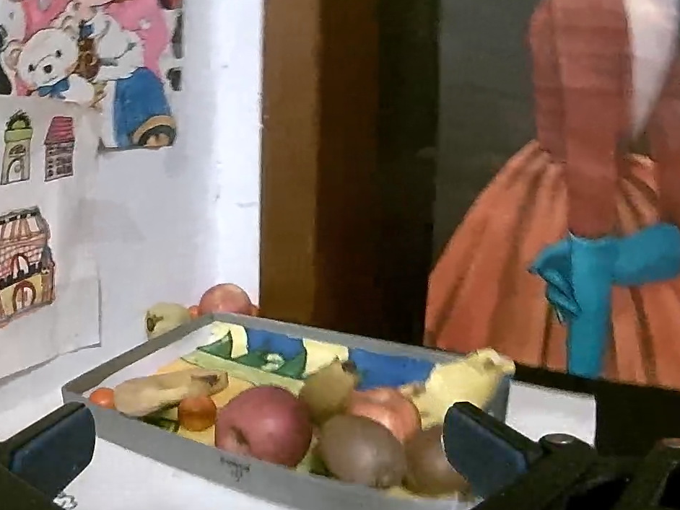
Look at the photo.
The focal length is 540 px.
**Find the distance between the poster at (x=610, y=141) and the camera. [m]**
Roughly 0.655 m.

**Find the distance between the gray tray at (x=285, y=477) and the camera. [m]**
Roughly 0.346 m.

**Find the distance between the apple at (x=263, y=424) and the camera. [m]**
Roughly 0.361 m.

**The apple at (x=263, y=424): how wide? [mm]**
Roughly 70 mm.

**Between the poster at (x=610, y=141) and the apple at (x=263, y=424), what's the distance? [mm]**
Roughly 653 mm.

